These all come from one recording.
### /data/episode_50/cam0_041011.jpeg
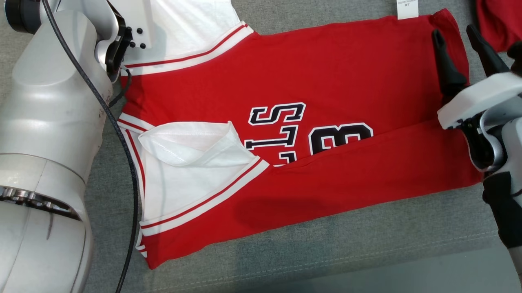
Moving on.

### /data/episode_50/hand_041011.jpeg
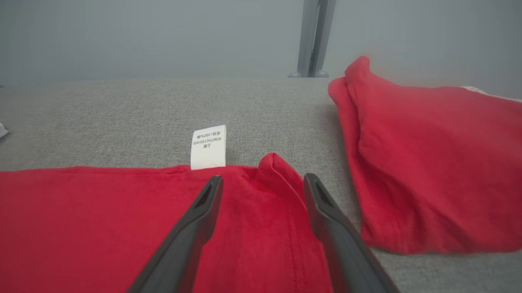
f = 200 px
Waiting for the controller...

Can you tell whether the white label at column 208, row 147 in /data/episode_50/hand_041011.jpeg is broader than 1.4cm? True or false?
true
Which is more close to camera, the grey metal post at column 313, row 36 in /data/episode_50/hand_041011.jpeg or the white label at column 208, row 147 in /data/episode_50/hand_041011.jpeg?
the white label
